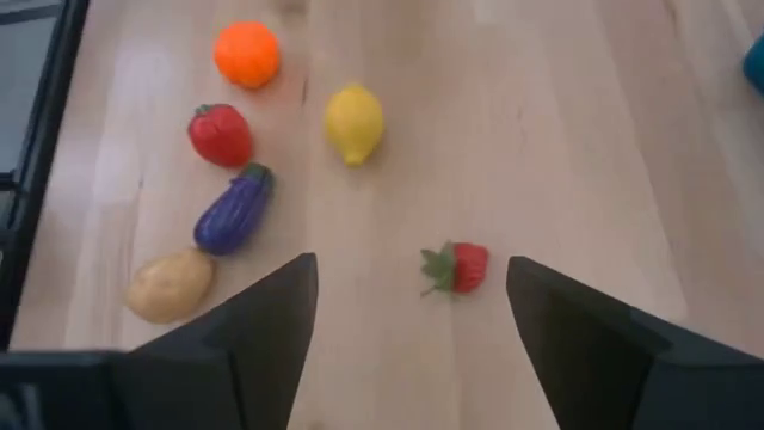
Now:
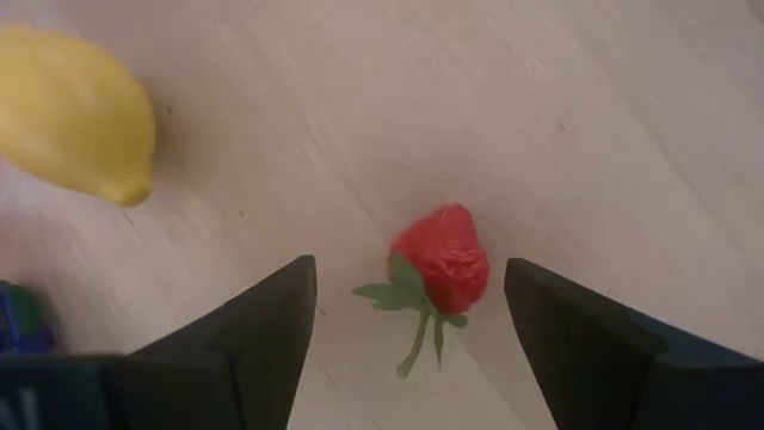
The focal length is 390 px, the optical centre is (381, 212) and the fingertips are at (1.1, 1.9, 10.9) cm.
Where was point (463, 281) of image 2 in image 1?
[472, 277]
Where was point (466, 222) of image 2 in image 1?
[484, 256]
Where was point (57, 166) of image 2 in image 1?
[341, 138]
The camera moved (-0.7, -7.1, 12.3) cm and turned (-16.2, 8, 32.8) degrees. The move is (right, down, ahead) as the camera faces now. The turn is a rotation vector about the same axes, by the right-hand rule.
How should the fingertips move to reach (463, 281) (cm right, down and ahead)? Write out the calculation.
In image 1: (472, 277)
Lens distortion: small
Without the rotation = (472, 277) rotated by (16.2, -8, -32.8) degrees = (409, 128)
Shift in y = 128 − 281 = -153 px
Pixels from centre = 128 − 212 = -84 px
Depth = (focal length × move down − pixels from centre × move ahead) ÷ shift = (390 × (-7.1) − (-84) × 12.3) ÷ (-153) = (-2769 − (-1033.2)) ÷ (-153) = -1735.8 ÷ (-153) = 11.3 cm
Right of the camera = (x − centre x) × depth ÷ focal length = (463 − 381) × 11.3 ÷ 390 = 2.4 cm
Down from the camera = (y − centre y) × depth ÷ focal length = (281 − 212) × 11.3 ÷ 390 = 2.0 cm
From the fingertips = (right, down, depth) − fingertips = (2.4, 2.0, 11.3) − (1.1, 1.9, 10.9) = (1.3, 0.1, 0.4) cm
Between the fingers? yes
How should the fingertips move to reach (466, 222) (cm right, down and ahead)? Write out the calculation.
In image 1: (484, 256)
Lens distortion: small
Without the rotation = (484, 256) rotated by (16.2, -8, -32.8) degrees = (408, 103)
Shift in y = 103 − 222 = -119 px
Pixels from centre = 103 − 212 = -109 px
Depth = (focal length × move down − pixels from centre × move ahead) ÷ shift = (390 × (-7.1) − (-109) × 12.3) ÷ (-119) = (-2769 − (-1340.7)) ÷ (-119) = -1428.3 ÷ (-119) = 12.0 cm
Right of the camera = (x − centre x) × depth ÷ focal length = (466 − 381) × 12.0 ÷ 390 = 2.6 cm
Down from the camera = (y − centre y) × depth ÷ focal length = (222 − 212) × 12.0 ÷ 390 = 0.3 cm
From the fingertips = (right, down, depth) − fingertips = (2.6, 0.3, 12.0) − (1.1, 1.9, 10.9) = (1.5, -1.6, 1.1) cm
Between the fingers? no
